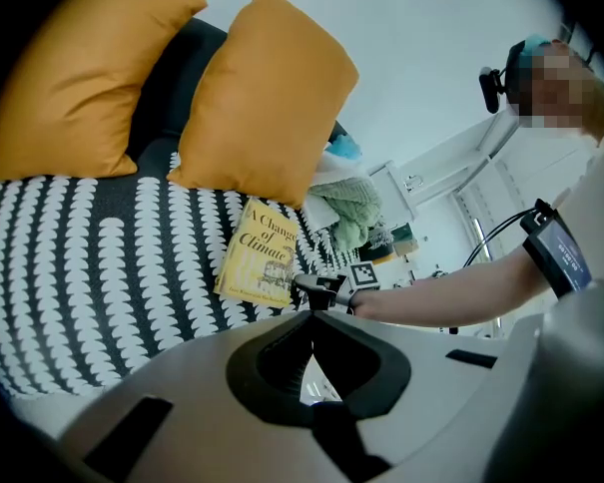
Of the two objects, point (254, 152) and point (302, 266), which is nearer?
point (254, 152)

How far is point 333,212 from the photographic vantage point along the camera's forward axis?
52.3cm

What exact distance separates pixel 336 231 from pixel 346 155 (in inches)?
12.90

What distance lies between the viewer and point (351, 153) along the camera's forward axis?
0.569 m

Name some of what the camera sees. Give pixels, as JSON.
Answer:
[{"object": "book", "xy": [257, 256]}]

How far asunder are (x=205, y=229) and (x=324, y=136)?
38.3 cm

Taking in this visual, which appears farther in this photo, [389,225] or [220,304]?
[389,225]

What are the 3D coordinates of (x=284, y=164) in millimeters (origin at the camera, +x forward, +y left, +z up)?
(354, 46, 195)

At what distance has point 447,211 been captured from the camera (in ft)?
9.268

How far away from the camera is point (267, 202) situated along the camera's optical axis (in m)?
0.410

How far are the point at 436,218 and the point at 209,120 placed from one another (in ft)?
14.842

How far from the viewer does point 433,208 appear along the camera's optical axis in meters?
2.983

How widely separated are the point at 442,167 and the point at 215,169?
266.0cm

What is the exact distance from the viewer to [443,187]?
2.092 m

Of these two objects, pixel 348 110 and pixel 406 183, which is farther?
pixel 406 183

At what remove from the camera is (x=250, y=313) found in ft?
0.916

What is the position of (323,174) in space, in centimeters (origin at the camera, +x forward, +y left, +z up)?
(46.4, -7.0, 22.0)

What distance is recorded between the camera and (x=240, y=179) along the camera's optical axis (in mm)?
324
